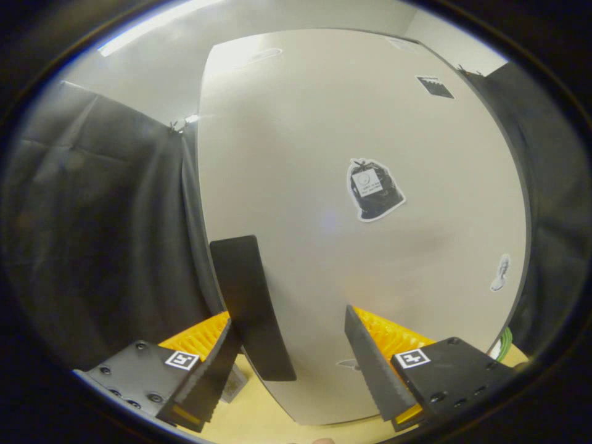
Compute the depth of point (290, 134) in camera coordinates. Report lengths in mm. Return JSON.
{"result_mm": 157}

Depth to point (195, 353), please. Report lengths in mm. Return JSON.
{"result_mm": 74}

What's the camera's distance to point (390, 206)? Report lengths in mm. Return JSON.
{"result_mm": 146}

